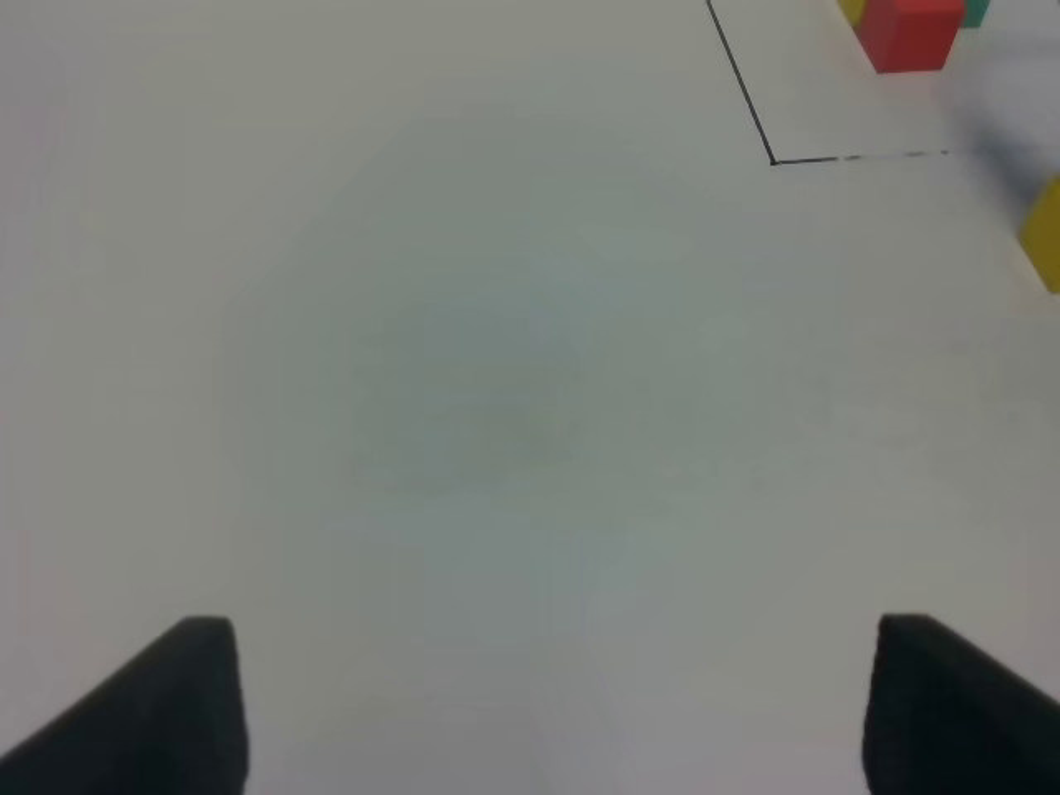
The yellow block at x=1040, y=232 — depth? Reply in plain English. Seen from the camera, the yellow block at x=1040, y=232 lies at a depth of 49.5 cm.
